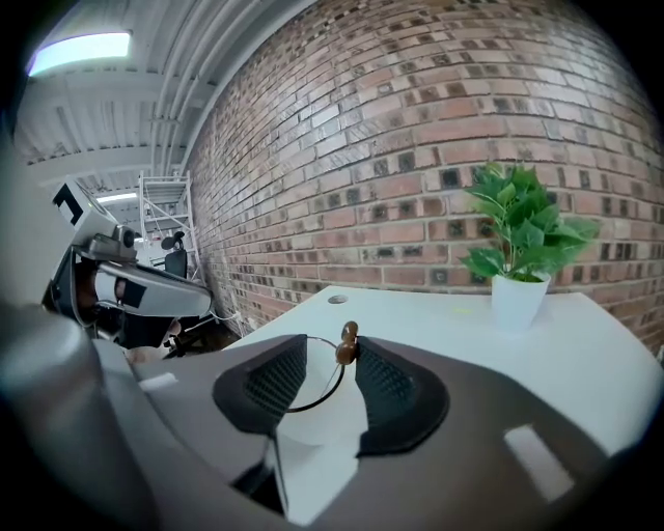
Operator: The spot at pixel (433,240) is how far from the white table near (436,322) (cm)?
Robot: 19.5 centimetres
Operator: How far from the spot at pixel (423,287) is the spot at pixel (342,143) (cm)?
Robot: 47.7 centimetres
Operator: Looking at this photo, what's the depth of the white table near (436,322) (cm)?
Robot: 26.5 centimetres
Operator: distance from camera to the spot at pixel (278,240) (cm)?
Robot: 65.2 centimetres
